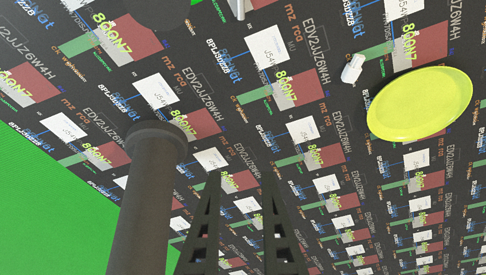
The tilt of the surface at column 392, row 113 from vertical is 90°.
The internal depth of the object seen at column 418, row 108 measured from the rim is 1.1 cm.
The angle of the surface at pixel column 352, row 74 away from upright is 90°.
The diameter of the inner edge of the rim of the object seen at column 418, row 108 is 13.2 cm.
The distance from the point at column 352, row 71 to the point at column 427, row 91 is 12.3 cm.
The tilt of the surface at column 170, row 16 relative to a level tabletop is 0°.
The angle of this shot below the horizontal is 43°.
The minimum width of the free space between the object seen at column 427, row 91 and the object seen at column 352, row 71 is 3.9 cm.
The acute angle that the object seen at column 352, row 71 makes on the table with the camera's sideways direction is 78°.
